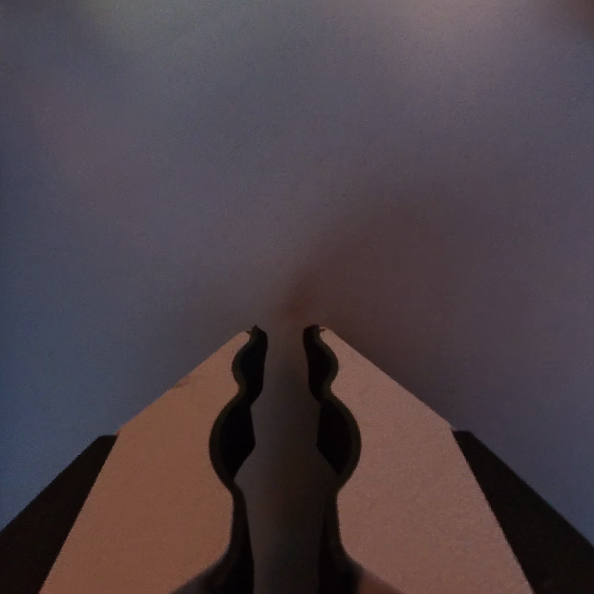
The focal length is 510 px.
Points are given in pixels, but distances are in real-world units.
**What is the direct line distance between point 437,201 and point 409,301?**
3.5 cm

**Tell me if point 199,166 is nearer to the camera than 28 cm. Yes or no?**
Yes

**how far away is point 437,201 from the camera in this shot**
16.9 cm

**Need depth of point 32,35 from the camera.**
32.0 cm

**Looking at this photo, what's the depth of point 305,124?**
20.6 cm

